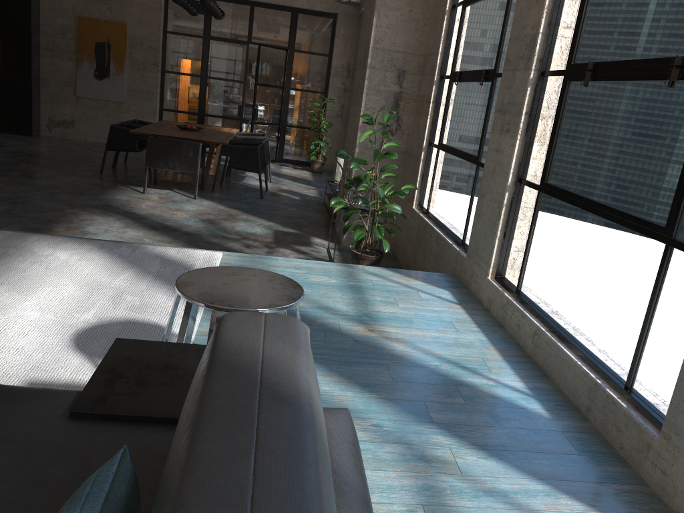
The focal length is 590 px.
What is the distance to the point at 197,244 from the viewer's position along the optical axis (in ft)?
19.3

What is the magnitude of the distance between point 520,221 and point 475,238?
21.6 inches

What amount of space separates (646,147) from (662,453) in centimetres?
119

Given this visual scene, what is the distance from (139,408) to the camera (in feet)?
4.66

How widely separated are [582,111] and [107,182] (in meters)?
6.93

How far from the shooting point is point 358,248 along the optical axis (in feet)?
17.3

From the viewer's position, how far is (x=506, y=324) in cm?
341

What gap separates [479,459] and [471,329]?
1289 mm

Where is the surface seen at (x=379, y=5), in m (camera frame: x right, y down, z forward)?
(0.37, -2.50, 5.89)

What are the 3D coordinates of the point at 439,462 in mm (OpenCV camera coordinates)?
(338, 713, 2048)

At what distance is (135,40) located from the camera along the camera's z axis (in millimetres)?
11559

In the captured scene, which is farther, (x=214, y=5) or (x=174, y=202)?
(x=214, y=5)

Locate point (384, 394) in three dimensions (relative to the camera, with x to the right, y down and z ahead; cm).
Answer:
(18, 57, 247)

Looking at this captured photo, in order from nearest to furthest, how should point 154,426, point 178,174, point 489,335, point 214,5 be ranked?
point 154,426, point 489,335, point 214,5, point 178,174

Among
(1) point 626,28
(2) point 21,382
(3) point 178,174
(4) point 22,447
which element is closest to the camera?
(4) point 22,447

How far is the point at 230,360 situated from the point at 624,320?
6.33 feet

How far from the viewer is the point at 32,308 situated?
9.18ft

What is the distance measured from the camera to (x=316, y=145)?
38.4 feet

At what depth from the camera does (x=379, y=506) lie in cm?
179

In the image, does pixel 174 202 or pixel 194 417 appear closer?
pixel 194 417

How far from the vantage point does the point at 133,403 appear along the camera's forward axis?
1.44m

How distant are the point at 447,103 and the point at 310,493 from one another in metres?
4.94

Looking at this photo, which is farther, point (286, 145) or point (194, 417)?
point (286, 145)
